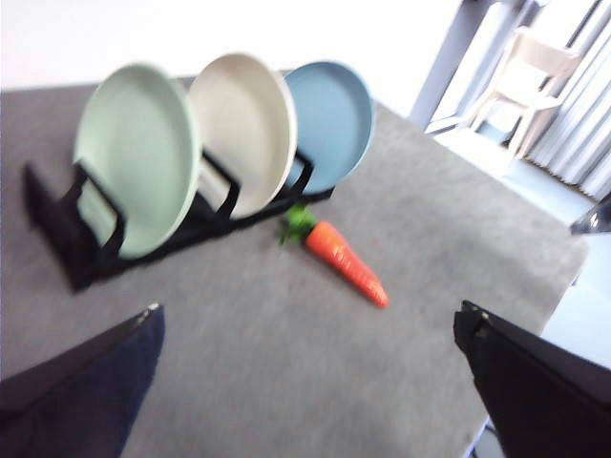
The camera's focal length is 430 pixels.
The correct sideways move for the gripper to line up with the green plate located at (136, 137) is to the left.
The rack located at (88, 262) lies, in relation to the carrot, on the left side of it in the image.
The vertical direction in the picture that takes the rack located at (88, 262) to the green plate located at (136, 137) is up.
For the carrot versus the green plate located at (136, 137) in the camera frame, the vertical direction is down.
